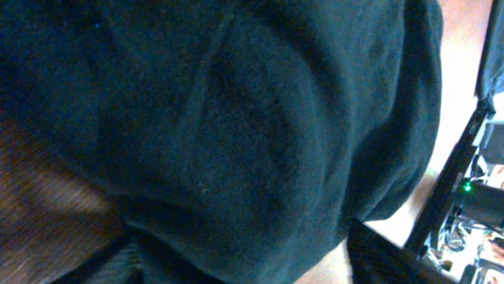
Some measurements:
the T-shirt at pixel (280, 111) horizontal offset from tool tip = Right by 0.9 centimeters
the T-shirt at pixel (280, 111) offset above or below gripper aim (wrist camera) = Up by 4.8 centimeters
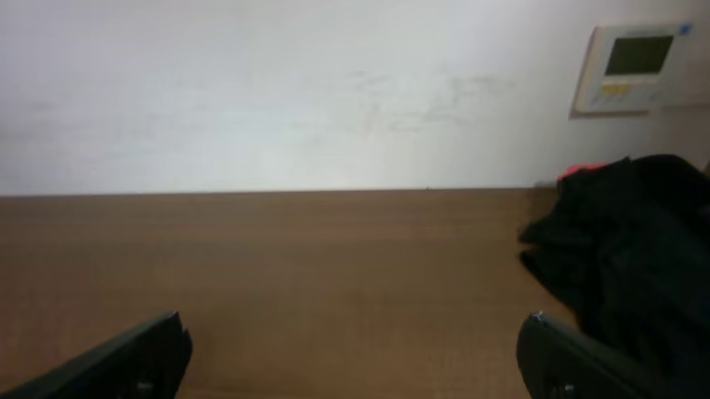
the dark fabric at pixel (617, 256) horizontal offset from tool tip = Right by 29.0 centimeters
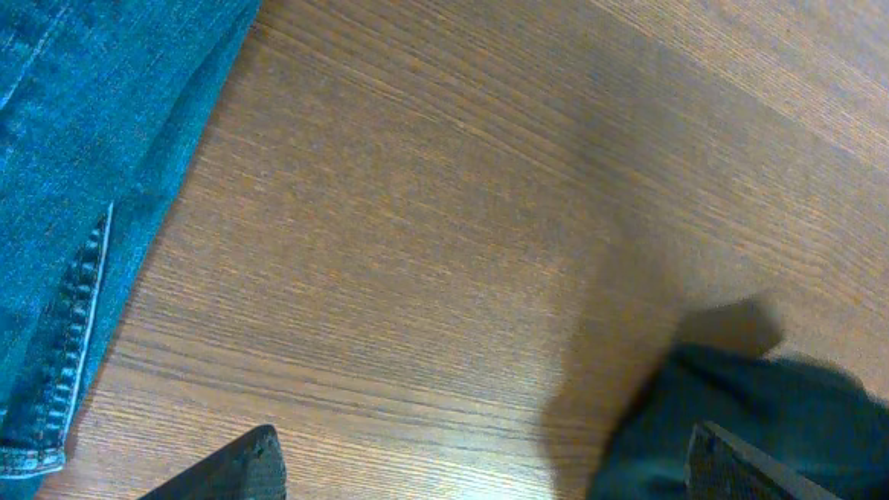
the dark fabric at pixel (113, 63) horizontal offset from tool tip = Left by 14.4 centimeters
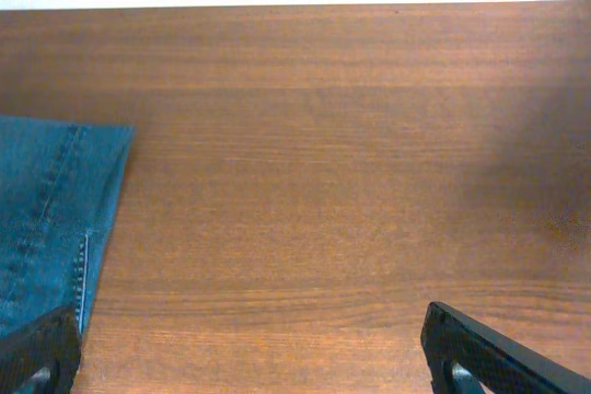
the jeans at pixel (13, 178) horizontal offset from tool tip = Left by 23.1 centimeters
